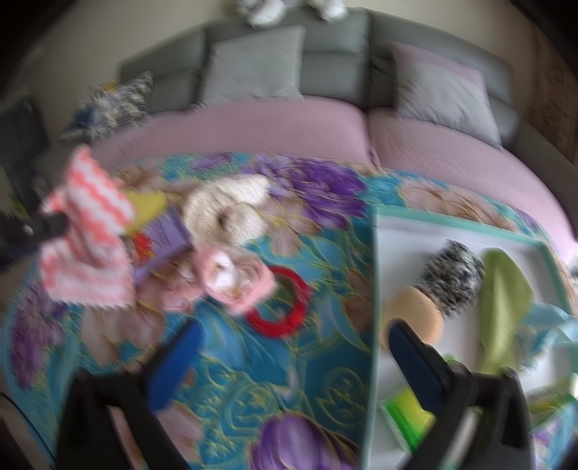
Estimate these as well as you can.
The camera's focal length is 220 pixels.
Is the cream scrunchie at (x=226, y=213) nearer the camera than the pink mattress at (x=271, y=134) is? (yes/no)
yes
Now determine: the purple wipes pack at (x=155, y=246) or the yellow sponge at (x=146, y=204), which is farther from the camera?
the yellow sponge
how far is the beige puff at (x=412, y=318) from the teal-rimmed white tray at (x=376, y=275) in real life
4.4 cm
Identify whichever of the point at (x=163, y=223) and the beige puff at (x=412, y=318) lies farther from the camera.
the point at (x=163, y=223)
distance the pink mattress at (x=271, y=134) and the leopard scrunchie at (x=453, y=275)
41.4 cm
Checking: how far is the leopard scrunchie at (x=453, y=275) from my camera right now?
13.6 cm
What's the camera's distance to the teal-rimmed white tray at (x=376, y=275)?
16.2 cm
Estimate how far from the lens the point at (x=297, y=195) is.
26.3 cm
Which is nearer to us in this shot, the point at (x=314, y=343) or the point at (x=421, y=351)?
the point at (x=421, y=351)
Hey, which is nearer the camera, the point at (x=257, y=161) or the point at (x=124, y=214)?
the point at (x=124, y=214)
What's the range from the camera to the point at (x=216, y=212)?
22.0 cm
